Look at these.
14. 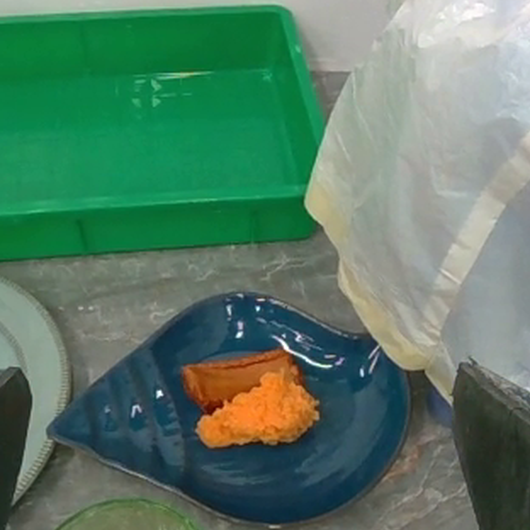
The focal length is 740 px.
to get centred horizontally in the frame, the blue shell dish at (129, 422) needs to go right.
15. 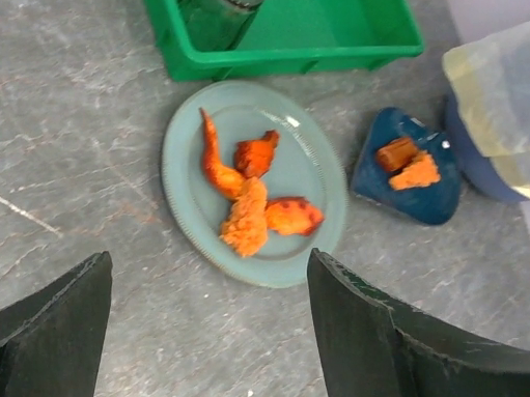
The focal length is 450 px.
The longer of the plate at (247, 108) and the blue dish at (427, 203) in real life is the plate.
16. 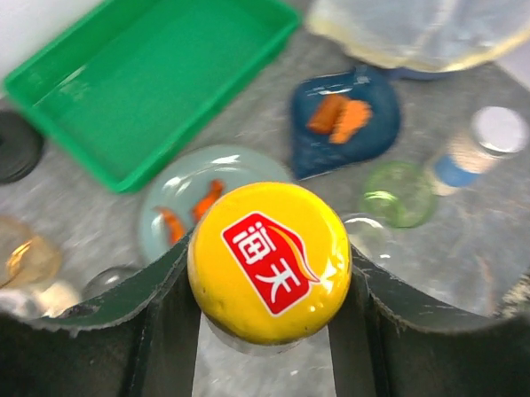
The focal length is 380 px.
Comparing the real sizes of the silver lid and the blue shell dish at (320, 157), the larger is the blue shell dish.
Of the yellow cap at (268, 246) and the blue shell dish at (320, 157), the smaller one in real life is the yellow cap.
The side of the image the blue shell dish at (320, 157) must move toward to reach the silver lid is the right.
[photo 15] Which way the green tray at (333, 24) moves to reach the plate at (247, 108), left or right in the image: left.
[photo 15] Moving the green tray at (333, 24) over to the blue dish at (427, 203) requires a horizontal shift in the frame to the right.
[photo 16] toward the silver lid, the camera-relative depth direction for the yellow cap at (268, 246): farther
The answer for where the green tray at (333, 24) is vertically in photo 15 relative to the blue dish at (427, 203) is up.
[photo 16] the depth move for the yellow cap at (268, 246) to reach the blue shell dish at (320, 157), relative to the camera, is farther
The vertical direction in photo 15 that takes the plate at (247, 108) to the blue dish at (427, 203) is down.
